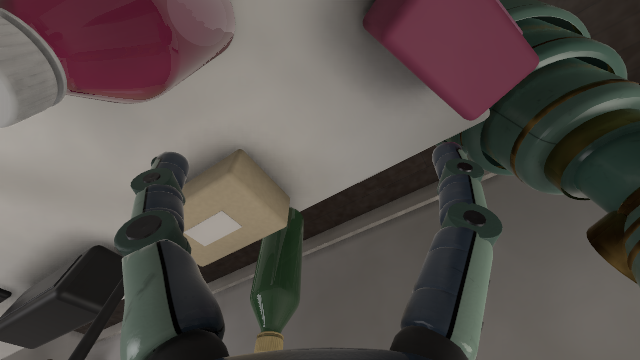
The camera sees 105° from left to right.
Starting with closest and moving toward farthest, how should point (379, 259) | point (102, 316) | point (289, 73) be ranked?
point (289, 73) < point (102, 316) < point (379, 259)

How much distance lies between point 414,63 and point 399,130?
118 mm

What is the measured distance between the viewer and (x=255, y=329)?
130.3cm

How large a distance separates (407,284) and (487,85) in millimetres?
1022

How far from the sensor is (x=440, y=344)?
38 millimetres

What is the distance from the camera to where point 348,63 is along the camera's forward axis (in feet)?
0.719

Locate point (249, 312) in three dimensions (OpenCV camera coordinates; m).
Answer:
(-0.398, 0.749, 1.409)

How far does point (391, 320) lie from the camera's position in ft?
3.148

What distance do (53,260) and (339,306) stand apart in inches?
39.15

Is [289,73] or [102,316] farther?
[102,316]

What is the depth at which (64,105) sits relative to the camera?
238mm

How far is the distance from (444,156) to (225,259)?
175.5 cm

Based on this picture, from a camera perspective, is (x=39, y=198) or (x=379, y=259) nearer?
(x=39, y=198)

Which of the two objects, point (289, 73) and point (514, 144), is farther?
point (514, 144)

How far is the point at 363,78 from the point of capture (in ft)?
0.745

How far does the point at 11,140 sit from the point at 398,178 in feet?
3.964

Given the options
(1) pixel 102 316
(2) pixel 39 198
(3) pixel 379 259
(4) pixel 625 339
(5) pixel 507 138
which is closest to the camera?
(1) pixel 102 316

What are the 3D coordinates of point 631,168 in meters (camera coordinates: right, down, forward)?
(0.330, -0.012, 0.264)

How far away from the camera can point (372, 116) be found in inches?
9.84

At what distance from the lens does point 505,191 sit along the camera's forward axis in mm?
1048

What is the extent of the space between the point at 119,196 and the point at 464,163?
375 millimetres

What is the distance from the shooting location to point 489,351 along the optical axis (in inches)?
29.42

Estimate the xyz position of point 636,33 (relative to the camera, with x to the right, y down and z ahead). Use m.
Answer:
(1.096, -0.507, 0.863)
